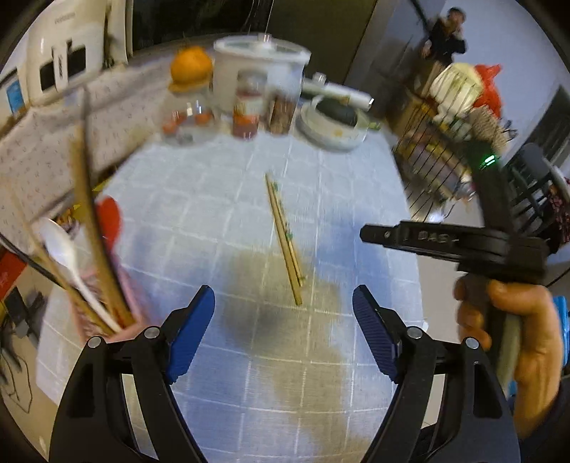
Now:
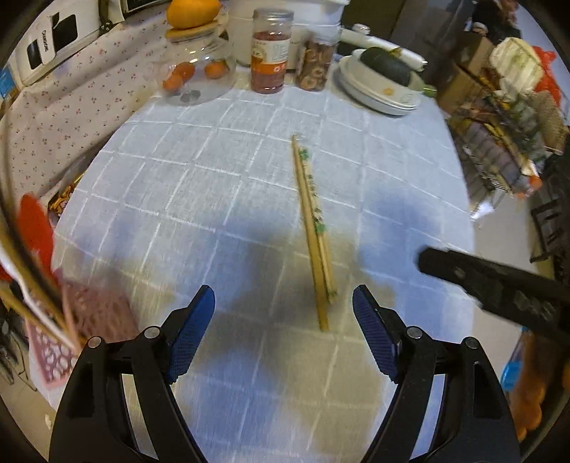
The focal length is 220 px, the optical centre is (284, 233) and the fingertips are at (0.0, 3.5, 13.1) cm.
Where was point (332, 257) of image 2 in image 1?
[299, 255]
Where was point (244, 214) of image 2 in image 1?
[236, 229]
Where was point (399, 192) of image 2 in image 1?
[347, 208]
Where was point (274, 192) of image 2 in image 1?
[256, 213]
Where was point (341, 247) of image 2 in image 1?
[304, 248]
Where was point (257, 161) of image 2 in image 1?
[242, 192]
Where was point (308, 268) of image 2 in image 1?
[283, 264]
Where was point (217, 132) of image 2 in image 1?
[210, 170]
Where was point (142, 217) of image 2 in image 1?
[159, 232]
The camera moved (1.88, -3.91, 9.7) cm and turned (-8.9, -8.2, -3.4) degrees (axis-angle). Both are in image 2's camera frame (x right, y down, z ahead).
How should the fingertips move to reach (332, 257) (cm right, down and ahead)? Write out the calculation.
Match in image 1: (299, 255)
Lens distortion: small
Corrected for the turn = (299, 255) rotated by (8.9, 8.2, 3.4) degrees = (331, 223)
Disparity in y = 223 - 257 = -34 px
Pixels from centre = 223 - 233 = -10 px
Depth = (focal length · move down - pixels from centre · move ahead) / disparity = (220 · (-3.91) - (-10) · 9.7) / (-34) = (-860.2 - (-97)) / (-34) = -763.2 / (-34) = 22.4 cm
Right of the camera ≈ 5.0 cm
Down from the camera ≈ 2.6 cm
From the fingertips = (right, down, depth) - fingertips = (5.0, 2.6, 22.4) - (0.0, 3.5, 13.1) = (5.0, -0.9, 9.3) cm
If I closed now, would that point be between the fingertips? no
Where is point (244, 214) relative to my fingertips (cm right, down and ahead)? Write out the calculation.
Match in image 1: (236, 229)
Lens distortion: small
Corrected for the turn = (236, 229) rotated by (8.9, 8.2, 3.4) degrees = (269, 193)
Disparity in x = 269 - 244 = 25 px
Pixels from centre = 269 - 284 = -15 px
Depth = (focal length · move right - pixels from centre · move ahead) / disparity = (220 · 1.88 - (-15) · 9.7) / 25 = (413.6 - (-145.5)) / 25 = 559.1 / 25 = 22.4 cm
Right of the camera = (x - centre x) · depth / focal length = (244 - 284) · 22.4 / 220 = -4.1 cm
Down from the camera = (y - centre y) · depth / focal length = (214 - 233) · 22.4 / 220 = -1.9 cm
From the fingertips = (right, down, depth) - fingertips = (-4.1, -1.9, 22.4) - (0.0, 3.5, 13.1) = (-4.1, -5.4, 9.3) cm
If I closed now, would that point be between the fingertips? no
